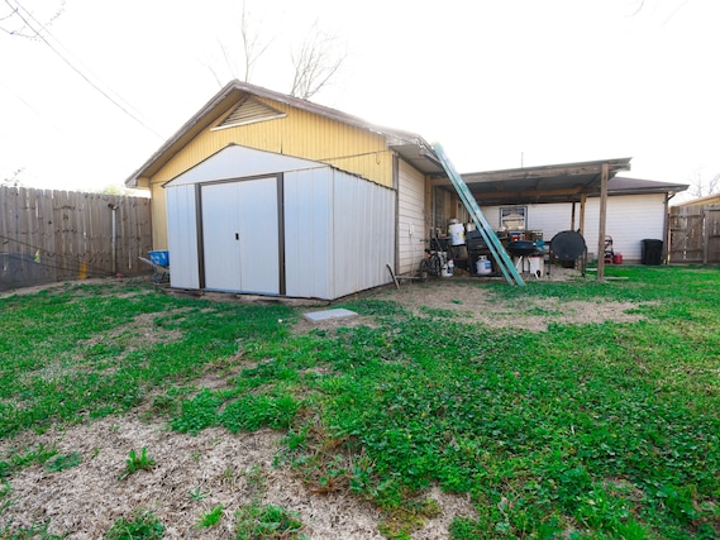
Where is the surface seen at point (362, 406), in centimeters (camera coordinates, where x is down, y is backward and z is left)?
(81, -219, -1)

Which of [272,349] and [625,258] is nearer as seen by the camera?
[272,349]

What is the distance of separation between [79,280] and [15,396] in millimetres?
7328

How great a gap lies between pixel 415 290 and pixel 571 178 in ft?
19.9

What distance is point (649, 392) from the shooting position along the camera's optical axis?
2374 mm

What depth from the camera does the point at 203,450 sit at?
72.6 inches

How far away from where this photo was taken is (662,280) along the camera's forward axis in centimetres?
810

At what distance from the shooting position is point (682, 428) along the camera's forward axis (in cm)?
196

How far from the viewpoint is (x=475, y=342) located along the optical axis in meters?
3.49

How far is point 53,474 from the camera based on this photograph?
1.66 meters

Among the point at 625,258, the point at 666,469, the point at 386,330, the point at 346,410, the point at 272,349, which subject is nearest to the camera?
the point at 666,469

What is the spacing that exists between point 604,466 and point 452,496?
2.34ft

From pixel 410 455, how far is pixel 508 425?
23.4 inches

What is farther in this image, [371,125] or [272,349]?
[371,125]

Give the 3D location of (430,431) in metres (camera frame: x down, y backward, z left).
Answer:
(0.83, -1.92, -0.36)

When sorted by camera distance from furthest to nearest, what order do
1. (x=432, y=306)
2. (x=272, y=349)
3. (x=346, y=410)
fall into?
(x=432, y=306) > (x=272, y=349) > (x=346, y=410)

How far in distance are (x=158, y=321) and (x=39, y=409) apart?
7.85 ft

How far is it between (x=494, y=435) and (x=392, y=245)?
238 inches

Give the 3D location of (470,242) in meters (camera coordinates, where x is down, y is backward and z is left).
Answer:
(-0.69, -9.25, -2.69)

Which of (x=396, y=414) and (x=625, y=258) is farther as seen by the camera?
(x=625, y=258)

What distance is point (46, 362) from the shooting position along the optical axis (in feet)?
10.2

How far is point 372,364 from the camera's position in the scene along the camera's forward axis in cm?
291

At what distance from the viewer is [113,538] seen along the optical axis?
51.1 inches
